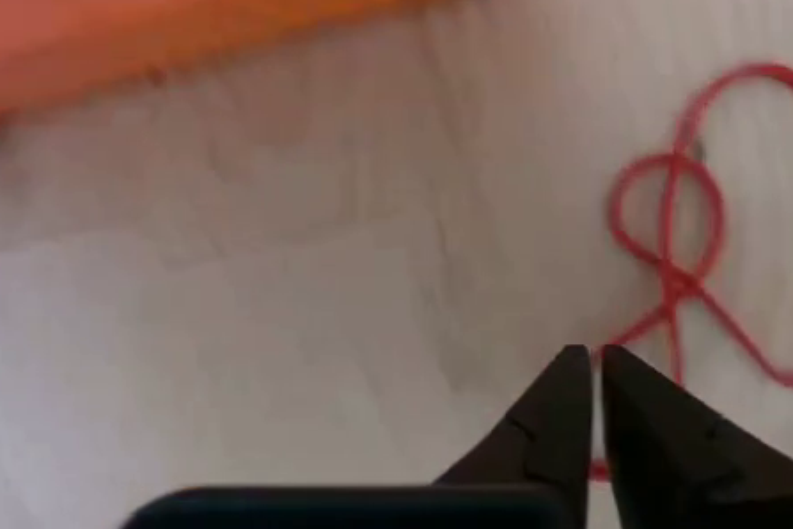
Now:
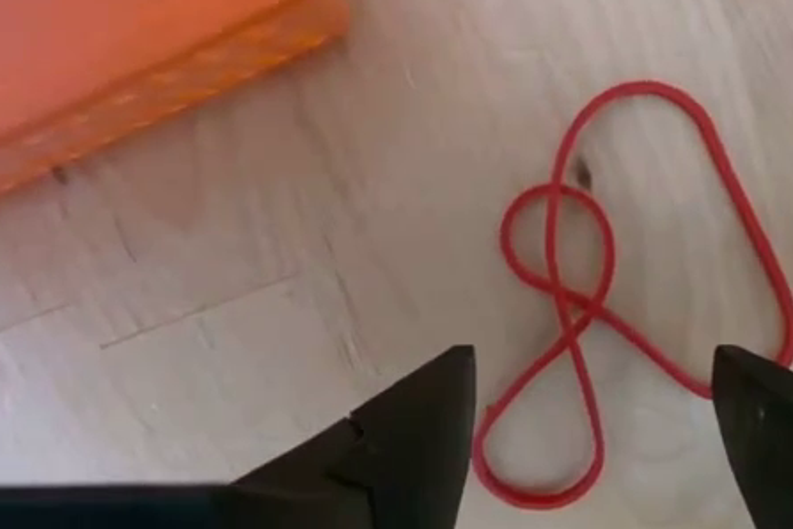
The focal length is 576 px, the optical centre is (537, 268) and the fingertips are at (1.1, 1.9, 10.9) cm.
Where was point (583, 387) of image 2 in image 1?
[674, 361]
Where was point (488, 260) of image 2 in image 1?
[592, 222]
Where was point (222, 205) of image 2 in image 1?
[327, 132]
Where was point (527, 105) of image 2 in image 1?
[655, 74]
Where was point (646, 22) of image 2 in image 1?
[781, 9]
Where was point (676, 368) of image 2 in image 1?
[762, 354]
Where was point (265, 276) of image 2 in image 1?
[360, 211]
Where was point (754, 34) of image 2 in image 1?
out of view
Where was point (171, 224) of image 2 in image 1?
[268, 145]
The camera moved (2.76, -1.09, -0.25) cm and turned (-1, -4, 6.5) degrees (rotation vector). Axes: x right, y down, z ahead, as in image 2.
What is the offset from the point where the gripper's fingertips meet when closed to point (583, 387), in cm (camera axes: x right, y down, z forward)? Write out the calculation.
In image 1: (674, 361)
Lens distortion: small
Without the rotation = (674, 361) rotated by (1, 4, -6.5) degrees = (726, 334)
Disparity in x = 726 - 583 = 143 px
Pixels from centre = 726 - 537 = 189 px
Depth = (focal length * move right - pixels from centre * move ahead) / disparity = (576 * 2.76 - 189 * (-0.25)) / 143 = (1589.76 - (-47.25)) / 143 = 1637.01 / 143 = 11.4 cm
Right of the camera = (x - centre x) * depth / focal length = (583 - 537) * 11.4 / 576 = 0.9 cm
Down from the camera = (y - centre y) * depth / focal length = (387 - 268) * 11.4 / 576 = 2.4 cm
Offset = (right, down, depth) - fingertips = (0.9, 2.4, 11.4) - (1.1, 1.9, 10.9) = (-0.2, 0.5, 0.5) cm
Is that point where the fingertips would close? yes
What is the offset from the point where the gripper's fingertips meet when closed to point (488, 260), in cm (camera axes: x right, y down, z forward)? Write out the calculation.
In image 1: (592, 222)
Lens distortion: small
Without the rotation = (592, 222) rotated by (1, 4, -6.5) degrees = (627, 203)
Disparity in x = 627 - 488 = 139 px
Pixels from centre = 627 - 537 = 90 px
Depth = (focal length * move right - pixels from centre * move ahead) / disparity = (576 * 2.76 - 90 * (-0.25)) / 139 = (1589.76 - (-22.5)) / 139 = 1612.26 / 139 = 11.6 cm
Right of the camera = (x - centre x) * depth / focal length = (488 - 537) * 11.6 / 576 = -1.0 cm
Down from the camera = (y - centre y) * depth / focal length = (260 - 268) * 11.6 / 576 = -0.2 cm
Offset = (right, down, depth) - fingertips = (-1.0, -0.2, 11.6) - (1.1, 1.9, 10.9) = (-2.1, -2.1, 0.7) cm
Is that point where the fingertips would close? maybe
